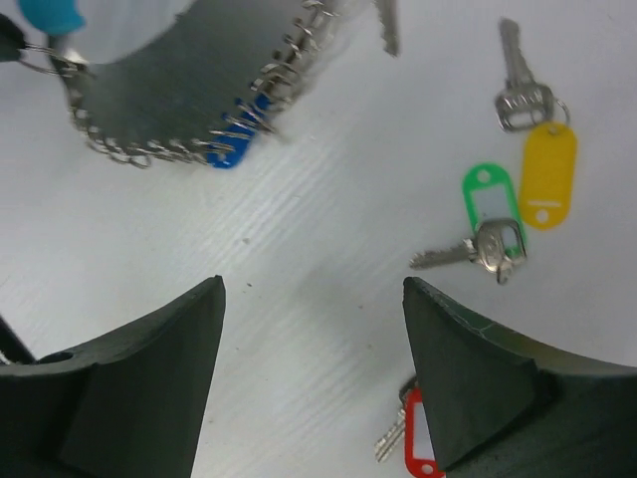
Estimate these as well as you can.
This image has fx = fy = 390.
Would the green tag near <488, 186> appear on the left or right if this photo were shown unmirrored?
right
If rows were numbered upward starting from the bottom edge, which of the silver key near <525, 105> or the green tag near <488, 186> would be in a lower-numbered row?
the green tag
If the camera pans right, does the red tag near <419, 452> leave the frame earlier or later than whatever is at the centre right now?
later
If a hook dragged the silver key near <525, 105> horizontally until it lined up with the picture's centre, would it move left or right?
left
Which vertical edge of the frame is not the closest one to the silver key near <525, 105>, left or right?
left
Suppose a sheet of paper hides the photo's right half. Would most of the red tag near <419, 452> be hidden?
yes
